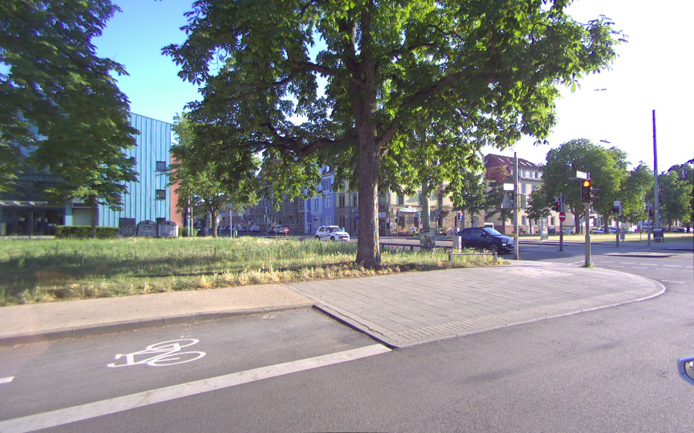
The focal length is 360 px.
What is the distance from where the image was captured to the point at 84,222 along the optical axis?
3166 cm

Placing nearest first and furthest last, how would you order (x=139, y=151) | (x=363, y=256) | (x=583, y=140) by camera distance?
(x=363, y=256) → (x=139, y=151) → (x=583, y=140)

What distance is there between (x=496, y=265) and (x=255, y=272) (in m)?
7.19

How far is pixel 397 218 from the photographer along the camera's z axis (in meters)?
59.2

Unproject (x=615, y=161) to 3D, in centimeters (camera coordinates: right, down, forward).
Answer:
(4753, -990, 6354)

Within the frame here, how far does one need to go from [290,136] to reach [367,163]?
3.83 metres

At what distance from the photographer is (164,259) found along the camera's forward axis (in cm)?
1071

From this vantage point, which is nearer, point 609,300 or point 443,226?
point 609,300

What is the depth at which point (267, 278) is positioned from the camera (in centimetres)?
799

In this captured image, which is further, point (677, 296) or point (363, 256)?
point (363, 256)

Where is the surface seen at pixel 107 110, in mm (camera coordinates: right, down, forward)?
(-4840, -2093, 7101)

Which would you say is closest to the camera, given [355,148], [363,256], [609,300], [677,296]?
[609,300]

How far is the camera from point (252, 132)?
39.5 feet

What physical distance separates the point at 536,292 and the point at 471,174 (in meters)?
44.5

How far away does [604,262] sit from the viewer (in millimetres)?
13960

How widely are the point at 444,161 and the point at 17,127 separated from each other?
12.2 m

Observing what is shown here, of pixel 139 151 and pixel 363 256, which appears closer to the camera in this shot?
pixel 363 256

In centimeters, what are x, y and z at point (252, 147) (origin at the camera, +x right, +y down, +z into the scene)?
(-364, -259, 1327)

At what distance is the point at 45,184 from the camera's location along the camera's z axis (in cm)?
2447

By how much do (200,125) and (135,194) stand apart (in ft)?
119

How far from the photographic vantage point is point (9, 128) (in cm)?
767

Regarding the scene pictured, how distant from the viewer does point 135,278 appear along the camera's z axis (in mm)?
7436

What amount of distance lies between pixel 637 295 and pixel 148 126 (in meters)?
46.7
